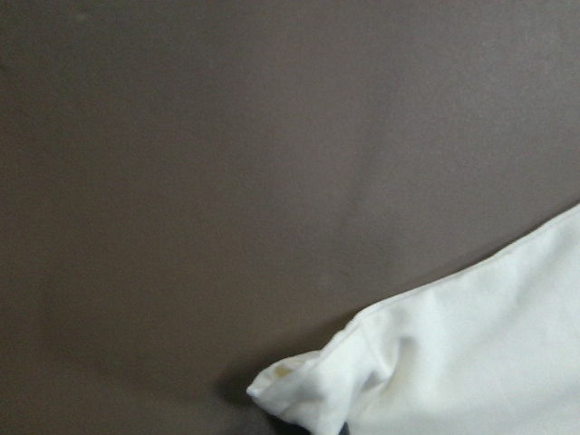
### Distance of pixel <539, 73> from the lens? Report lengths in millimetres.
170 millimetres

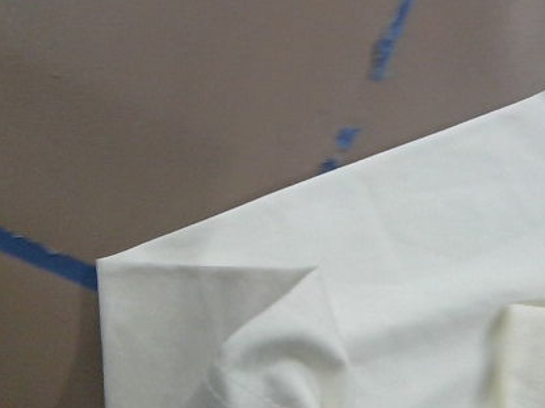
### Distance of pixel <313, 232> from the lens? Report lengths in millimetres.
293 millimetres

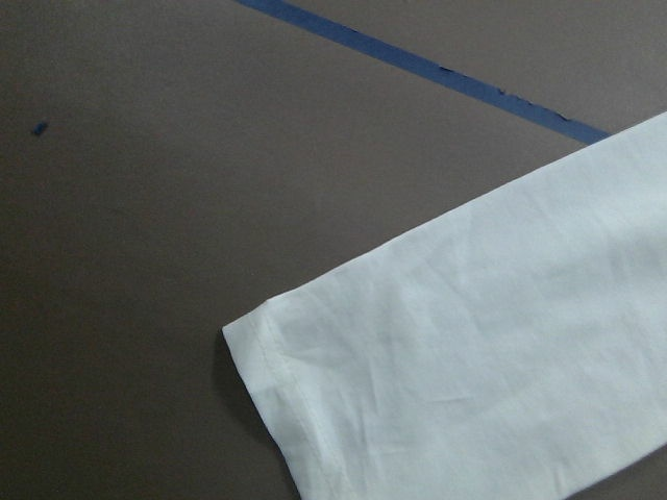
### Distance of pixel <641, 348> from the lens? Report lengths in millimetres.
212 millimetres

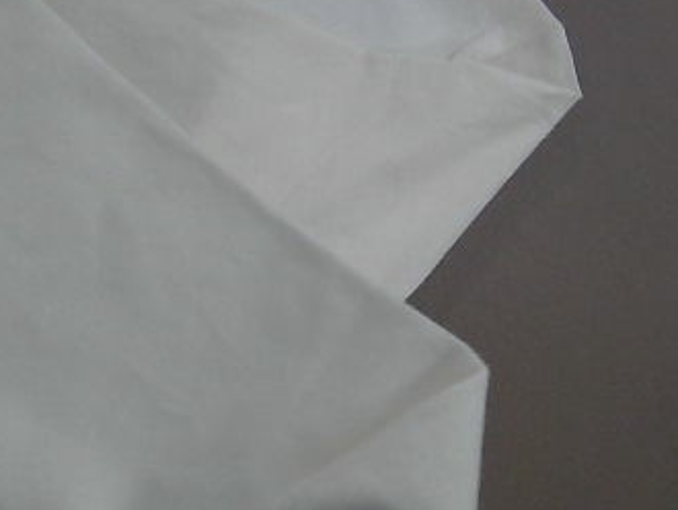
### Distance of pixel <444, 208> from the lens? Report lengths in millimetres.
363 millimetres

